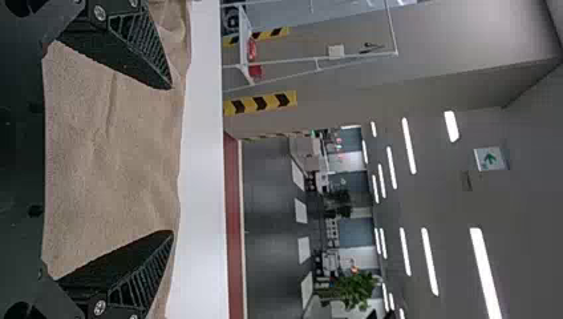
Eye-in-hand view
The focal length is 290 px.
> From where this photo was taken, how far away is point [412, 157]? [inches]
Roughly 244.4 in from the viewpoint.
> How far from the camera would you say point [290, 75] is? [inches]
Point [290, 75] sits about 91.9 in away.
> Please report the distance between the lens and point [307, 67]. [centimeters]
About 236.2 cm.
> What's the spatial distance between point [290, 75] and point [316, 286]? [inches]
Around 291.3 in, point to point.
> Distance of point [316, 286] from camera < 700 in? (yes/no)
Yes.
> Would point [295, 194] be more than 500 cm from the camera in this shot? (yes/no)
Yes.
